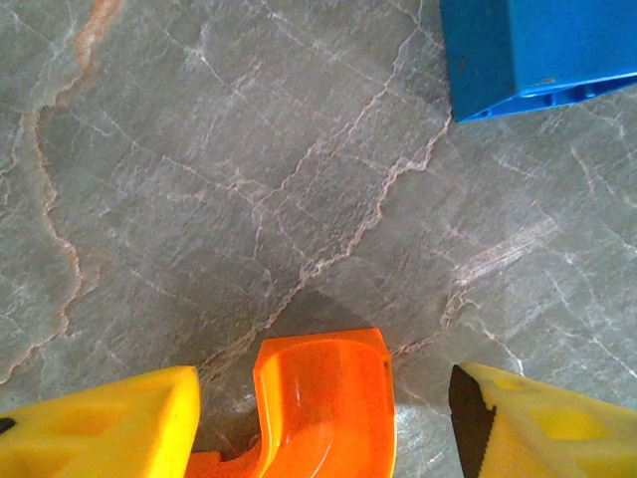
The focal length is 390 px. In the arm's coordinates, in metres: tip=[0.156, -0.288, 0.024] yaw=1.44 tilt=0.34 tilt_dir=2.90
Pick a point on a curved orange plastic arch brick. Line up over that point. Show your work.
Curved orange plastic arch brick: at (322, 398)
Going straight down, the gripper lands at: (317, 371)
Offset right in the image ≈ 0.002 m
Offset up in the image ≈ -0.007 m
Image right, in the arm's axes = (cos(yaw), sin(yaw)) = (cos(1.44), sin(1.44)) = (0.130, 0.991)
Image up, in the arm's axes = (-sin(yaw), cos(yaw)) = (-0.991, 0.130)
Move = offset right * image right + offset up * image up = 0.002 * (0.130, 0.991) + (-0.007) * (-0.991, 0.130) = (0.007, 0.001) m
Goal = tip + move = (0.156, -0.288) + (0.007, 0.001) = (0.163, -0.287) m
Distance to move = sqrt(0.007^2 + 0.001^2) = 0.007 m
Already lined up (within 0.02 m)? 0.007 < 0.02, so yes
